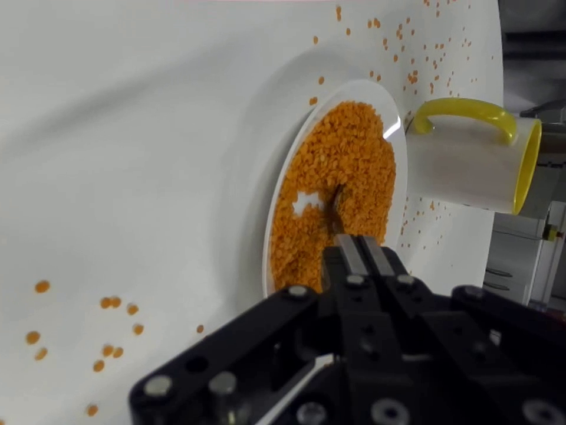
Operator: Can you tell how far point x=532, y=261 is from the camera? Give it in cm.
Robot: 216.6 cm
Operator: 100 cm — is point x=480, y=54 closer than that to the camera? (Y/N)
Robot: Y
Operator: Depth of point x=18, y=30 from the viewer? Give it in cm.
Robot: 11.5 cm
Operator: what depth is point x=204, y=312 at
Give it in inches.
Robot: 8.0 in
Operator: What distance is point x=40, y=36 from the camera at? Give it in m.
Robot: 0.120 m
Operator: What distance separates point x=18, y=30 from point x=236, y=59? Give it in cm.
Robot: 9.0 cm
